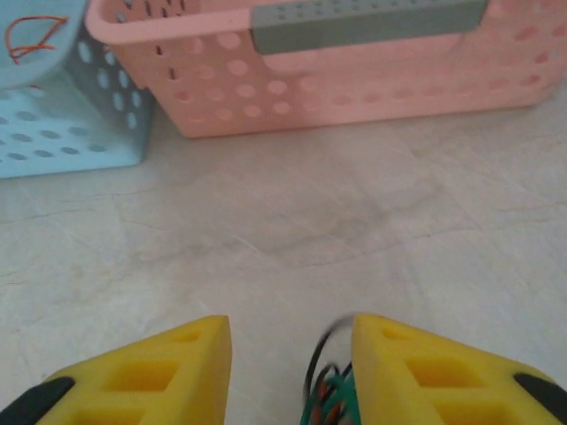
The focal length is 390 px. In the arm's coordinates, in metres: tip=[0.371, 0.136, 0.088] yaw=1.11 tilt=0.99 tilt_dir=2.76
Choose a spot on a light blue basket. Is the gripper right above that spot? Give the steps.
Light blue basket: pixel (65, 111)
Spot straight below the gripper: (313, 367)
Offset right in the image ~ -0.099 m
Offset up in the image ~ 0.096 m
Image right, in the arm's axes = (cos(yaw), sin(yaw)) = (cos(1.11), sin(1.11)) = (0.445, 0.896)
Image up, in the arm's axes = (-sin(yaw), cos(yaw)) = (-0.896, 0.445)
Move = offset right * image right + offset up * image up = -0.099 * (0.445, 0.896) + 0.096 * (-0.896, 0.445) = (-0.130, -0.046) m
Target = tip + move = (0.371, 0.136) + (-0.130, -0.046) = (0.241, 0.090) m
Length of the move = sqrt((-0.130)**2 + (-0.046)**2) = 0.138 m
Lined up (within 0.02 m)? 0.138 >= 0.02, so no
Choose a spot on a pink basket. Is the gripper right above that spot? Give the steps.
Pink basket: pixel (223, 79)
Spot straight below the gripper: (313, 367)
Offset right in the image ~ -0.031 m
Offset up in the image ~ 0.109 m
Image right, in the arm's axes = (cos(yaw), sin(yaw)) = (cos(1.11), sin(1.11)) = (0.445, 0.896)
Image up, in the arm's axes = (-sin(yaw), cos(yaw)) = (-0.896, 0.445)
Move = offset right * image right + offset up * image up = -0.031 * (0.445, 0.896) + 0.109 * (-0.896, 0.445) = (-0.111, 0.021) m
Target = tip + move = (0.371, 0.136) + (-0.111, 0.021) = (0.260, 0.157) m
Length of the move = sqrt((-0.111)**2 + 0.021**2) = 0.113 m
Lined up (within 0.02 m)? 0.113 >= 0.02, so no
